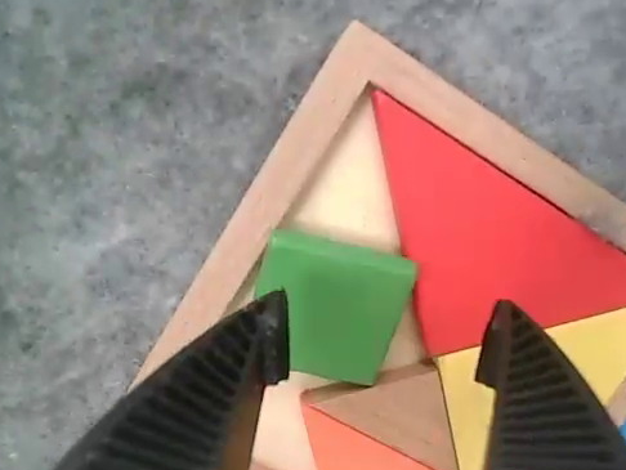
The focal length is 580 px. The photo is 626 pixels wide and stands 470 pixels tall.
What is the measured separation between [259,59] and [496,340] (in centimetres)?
8.4

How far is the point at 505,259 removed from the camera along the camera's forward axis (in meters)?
0.143

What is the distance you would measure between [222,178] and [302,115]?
0.085 ft

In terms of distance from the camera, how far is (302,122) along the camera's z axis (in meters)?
0.136

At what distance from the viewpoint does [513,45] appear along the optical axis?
14.2 cm

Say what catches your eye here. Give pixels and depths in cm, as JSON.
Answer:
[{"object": "green square", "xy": [338, 301], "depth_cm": 14.1}, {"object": "yellow triangle", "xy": [589, 354], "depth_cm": 15.1}, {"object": "brown triangle", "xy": [401, 406], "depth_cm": 15.0}, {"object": "large red triangle", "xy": [499, 231], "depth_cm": 14.2}, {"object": "square wooden tray", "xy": [291, 148], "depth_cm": 13.8}]

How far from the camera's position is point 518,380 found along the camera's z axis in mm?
100

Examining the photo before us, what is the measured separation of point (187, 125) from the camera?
14.2cm

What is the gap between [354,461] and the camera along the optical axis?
0.502ft

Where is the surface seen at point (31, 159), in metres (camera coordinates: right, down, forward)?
(-0.067, -0.018, 0.142)

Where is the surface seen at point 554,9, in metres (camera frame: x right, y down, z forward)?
(0.060, -0.056, 0.141)

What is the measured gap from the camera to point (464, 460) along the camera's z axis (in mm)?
155

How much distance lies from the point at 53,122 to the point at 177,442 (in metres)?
0.088

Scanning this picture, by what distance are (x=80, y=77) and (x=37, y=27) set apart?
14 millimetres

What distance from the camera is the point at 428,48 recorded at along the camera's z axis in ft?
0.462
